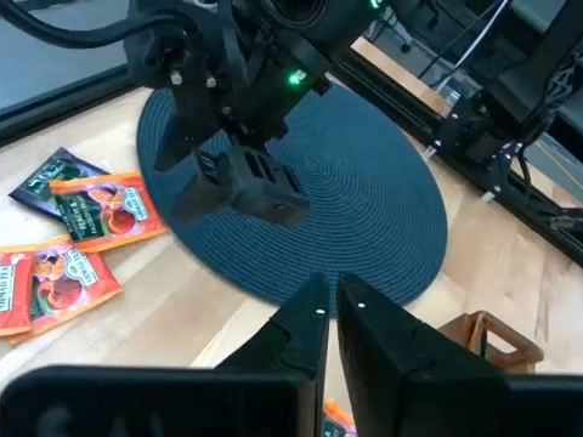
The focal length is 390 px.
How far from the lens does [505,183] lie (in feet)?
1.91

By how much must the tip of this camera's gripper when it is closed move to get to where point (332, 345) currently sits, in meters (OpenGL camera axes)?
(0.027, -0.091, -0.234)

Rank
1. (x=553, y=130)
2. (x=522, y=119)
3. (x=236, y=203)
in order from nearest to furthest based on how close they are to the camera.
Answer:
(x=236, y=203), (x=522, y=119), (x=553, y=130)

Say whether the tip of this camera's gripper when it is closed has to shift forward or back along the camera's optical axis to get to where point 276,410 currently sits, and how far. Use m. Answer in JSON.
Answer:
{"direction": "back", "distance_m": 0.074}

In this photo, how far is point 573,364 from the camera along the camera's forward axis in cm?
45.4

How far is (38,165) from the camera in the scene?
327mm

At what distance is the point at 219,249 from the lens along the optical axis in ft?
1.15

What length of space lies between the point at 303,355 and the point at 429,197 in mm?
496

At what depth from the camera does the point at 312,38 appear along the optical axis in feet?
0.72

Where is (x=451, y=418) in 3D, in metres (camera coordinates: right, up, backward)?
(0.018, -0.023, -0.045)

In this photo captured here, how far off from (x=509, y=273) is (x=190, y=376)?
0.55 meters

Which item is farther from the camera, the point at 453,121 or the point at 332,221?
the point at 453,121

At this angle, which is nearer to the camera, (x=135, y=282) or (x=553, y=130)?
(x=135, y=282)

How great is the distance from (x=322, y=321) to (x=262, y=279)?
11.09 inches

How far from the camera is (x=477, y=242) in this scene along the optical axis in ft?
1.68

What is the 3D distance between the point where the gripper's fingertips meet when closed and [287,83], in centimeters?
15.9

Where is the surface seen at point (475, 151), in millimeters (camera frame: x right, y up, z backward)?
(264, 96, -567)

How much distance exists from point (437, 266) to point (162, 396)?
45.6 centimetres

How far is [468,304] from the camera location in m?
0.44

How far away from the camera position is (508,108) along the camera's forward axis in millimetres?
502

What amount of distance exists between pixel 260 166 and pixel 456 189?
1.399 feet

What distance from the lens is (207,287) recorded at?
1.077 ft

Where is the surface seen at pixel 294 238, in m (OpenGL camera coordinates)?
(0.003, -0.020, -0.392)

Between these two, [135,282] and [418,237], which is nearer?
[135,282]

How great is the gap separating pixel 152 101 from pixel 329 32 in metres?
0.27

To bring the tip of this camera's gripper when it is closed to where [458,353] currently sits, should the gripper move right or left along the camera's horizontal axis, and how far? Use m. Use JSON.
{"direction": "right", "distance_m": 0.019}

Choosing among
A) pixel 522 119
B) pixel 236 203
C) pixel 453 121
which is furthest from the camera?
pixel 453 121
